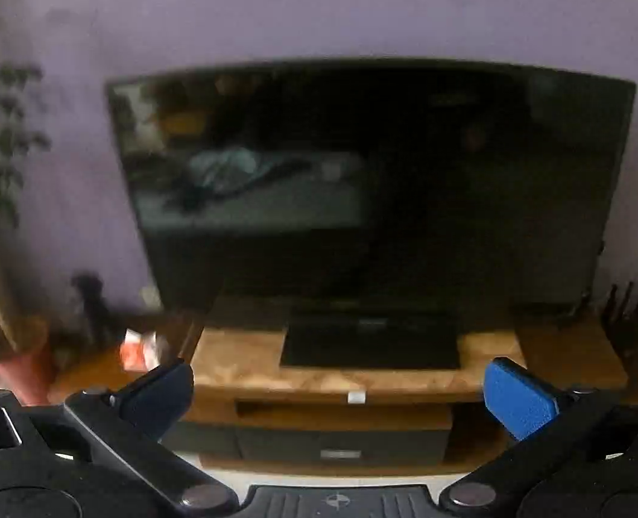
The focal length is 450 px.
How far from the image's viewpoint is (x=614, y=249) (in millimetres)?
1120

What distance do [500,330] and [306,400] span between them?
0.508m

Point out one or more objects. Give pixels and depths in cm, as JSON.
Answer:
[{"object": "wooden stand", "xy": [240, 365], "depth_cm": 100.9}]

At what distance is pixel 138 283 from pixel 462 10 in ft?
4.071

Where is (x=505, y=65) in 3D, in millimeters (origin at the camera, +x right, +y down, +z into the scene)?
(317, -336, 677)

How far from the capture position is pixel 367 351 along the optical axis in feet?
3.343

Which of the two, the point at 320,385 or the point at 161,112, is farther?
the point at 320,385

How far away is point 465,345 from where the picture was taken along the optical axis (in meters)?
1.016

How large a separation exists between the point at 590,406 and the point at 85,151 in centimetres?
136.0

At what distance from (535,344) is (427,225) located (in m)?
0.441

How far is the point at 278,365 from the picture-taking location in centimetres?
100.7

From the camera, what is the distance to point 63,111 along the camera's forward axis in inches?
43.25

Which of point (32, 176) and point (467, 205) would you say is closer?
point (467, 205)

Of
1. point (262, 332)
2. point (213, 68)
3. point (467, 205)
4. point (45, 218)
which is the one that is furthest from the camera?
point (45, 218)

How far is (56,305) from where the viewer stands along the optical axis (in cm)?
141.7

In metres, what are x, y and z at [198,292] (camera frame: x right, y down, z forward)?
(-0.284, 0.078, 1.032)

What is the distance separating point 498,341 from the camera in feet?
3.341

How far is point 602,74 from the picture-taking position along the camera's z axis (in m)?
0.893
